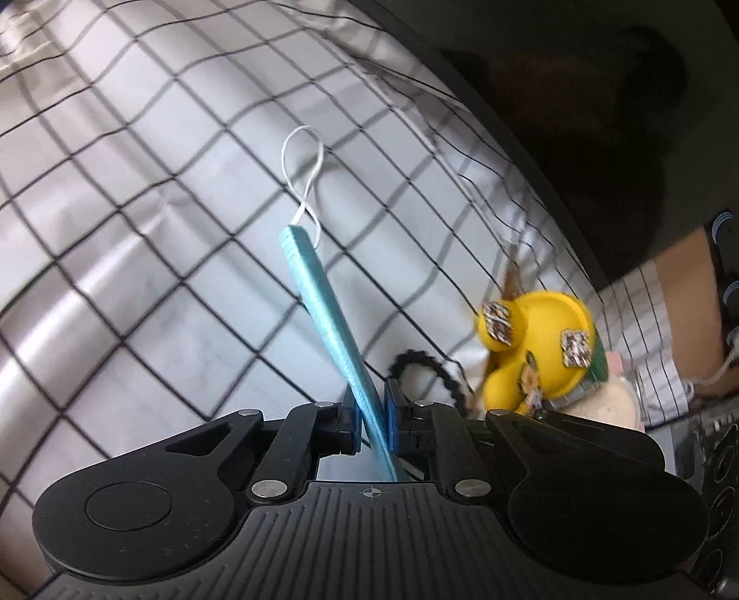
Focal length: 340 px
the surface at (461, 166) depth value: 35 centimetres
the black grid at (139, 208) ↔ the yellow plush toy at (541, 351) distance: 26 centimetres
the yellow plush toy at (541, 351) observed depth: 23 centimetres
